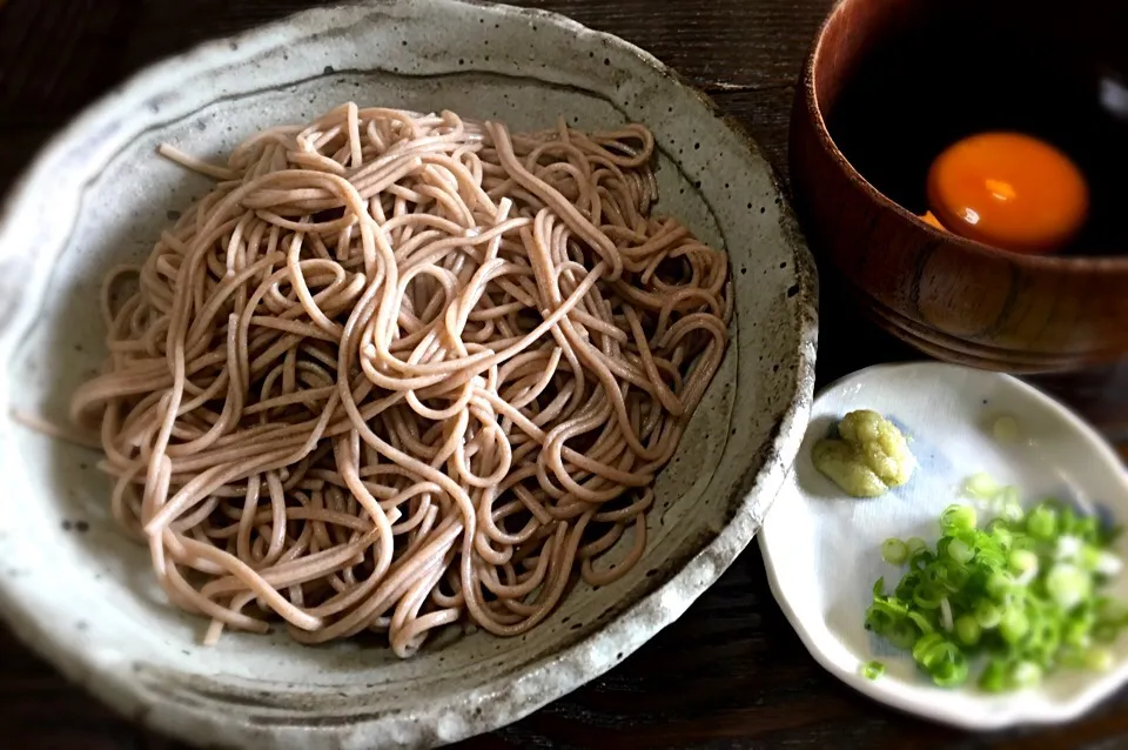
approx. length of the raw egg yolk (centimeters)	4
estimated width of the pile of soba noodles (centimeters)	17
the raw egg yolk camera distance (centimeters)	30
